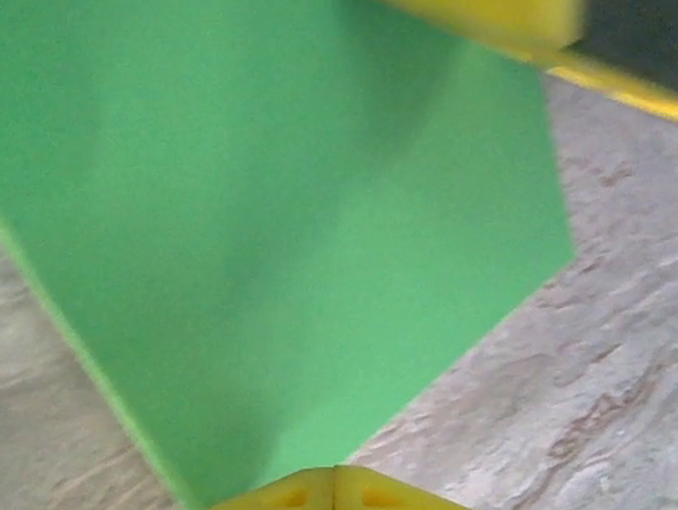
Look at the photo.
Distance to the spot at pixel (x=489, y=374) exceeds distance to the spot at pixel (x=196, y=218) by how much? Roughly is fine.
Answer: About 5 centimeters
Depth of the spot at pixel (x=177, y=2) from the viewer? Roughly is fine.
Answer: About 8 centimeters
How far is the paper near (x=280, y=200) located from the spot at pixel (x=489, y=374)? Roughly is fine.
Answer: About 7 centimeters
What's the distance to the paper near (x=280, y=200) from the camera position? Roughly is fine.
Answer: About 10 centimeters
